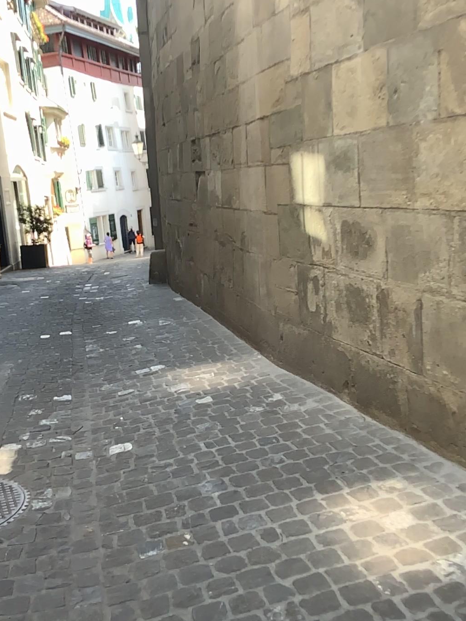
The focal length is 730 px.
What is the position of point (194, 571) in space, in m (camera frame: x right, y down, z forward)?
(-0.13, 0.85, 2.44)

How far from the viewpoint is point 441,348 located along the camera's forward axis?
2.98 m

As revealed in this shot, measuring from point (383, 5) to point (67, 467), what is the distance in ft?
8.17

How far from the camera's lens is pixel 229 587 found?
2.32 meters

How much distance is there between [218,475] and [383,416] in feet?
2.82

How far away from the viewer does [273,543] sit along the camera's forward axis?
8.32 feet

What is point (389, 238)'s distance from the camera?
128 inches

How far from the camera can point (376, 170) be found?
327 centimetres

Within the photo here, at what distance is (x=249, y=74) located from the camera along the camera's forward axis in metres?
4.65

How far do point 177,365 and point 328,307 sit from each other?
1.44 meters

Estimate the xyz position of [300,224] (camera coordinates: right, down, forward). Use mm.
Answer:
(382, -483, 4102)

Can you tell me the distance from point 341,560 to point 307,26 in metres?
2.65

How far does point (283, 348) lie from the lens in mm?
4550

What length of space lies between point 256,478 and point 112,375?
6.82 feet

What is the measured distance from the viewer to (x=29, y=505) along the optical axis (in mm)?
3053

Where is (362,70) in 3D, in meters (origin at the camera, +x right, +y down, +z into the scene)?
(0.59, -1.09, 3.26)

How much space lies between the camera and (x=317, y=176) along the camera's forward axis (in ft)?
12.5
